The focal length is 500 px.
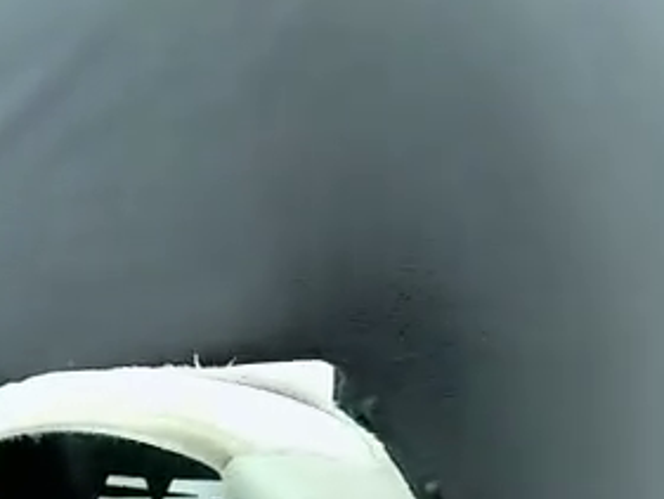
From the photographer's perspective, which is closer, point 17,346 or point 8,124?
point 17,346

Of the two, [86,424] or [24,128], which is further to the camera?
[24,128]

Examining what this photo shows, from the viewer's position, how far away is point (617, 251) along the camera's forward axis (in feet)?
0.609

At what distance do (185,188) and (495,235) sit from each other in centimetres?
11.8

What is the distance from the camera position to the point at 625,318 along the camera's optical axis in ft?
0.582

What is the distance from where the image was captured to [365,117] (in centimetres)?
19.5

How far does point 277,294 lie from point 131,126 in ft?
0.308

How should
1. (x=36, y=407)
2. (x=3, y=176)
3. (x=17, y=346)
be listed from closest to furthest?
(x=36, y=407)
(x=17, y=346)
(x=3, y=176)

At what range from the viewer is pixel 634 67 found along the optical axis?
0.218 m

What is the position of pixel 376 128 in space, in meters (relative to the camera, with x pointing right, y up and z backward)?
(0.018, 0.048, -0.194)

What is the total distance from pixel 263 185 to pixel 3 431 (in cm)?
12.8

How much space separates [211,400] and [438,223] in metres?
0.121

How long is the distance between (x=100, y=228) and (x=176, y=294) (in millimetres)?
42

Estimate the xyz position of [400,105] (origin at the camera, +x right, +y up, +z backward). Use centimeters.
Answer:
(2.8, 6.0, -19.8)

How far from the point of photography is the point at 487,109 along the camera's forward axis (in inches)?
7.88

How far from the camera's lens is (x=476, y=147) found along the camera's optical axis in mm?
194

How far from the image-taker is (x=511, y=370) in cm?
16.9

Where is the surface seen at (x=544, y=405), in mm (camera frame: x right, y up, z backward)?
(79, -54, -166)

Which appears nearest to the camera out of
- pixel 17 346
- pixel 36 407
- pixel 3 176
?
pixel 36 407

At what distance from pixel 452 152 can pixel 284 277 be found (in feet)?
0.272

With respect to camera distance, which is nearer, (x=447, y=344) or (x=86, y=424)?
(x=86, y=424)

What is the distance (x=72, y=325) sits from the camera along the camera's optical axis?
0.165 meters

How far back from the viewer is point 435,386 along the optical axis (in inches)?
6.52
